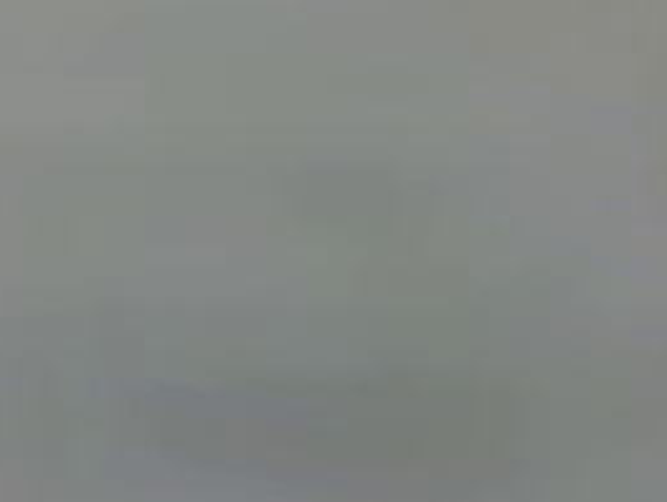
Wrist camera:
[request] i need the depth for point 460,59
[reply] 59.1cm
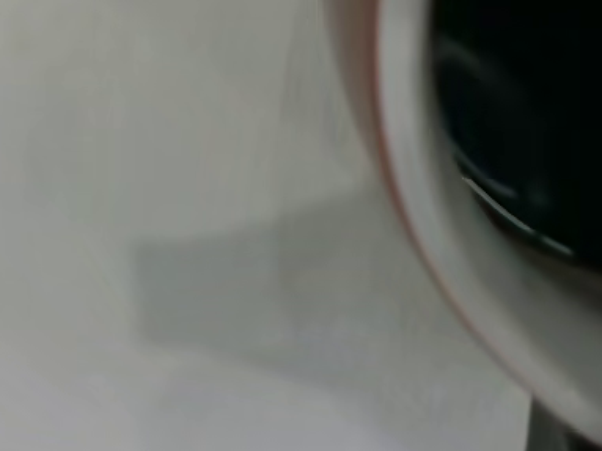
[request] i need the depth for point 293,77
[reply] 18.5cm
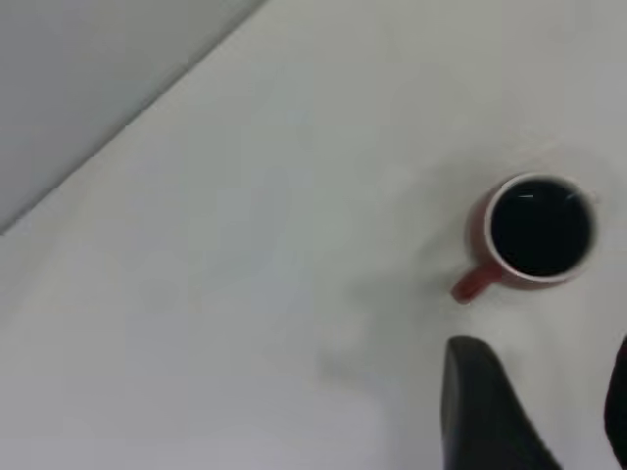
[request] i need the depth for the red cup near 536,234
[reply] 48.3cm
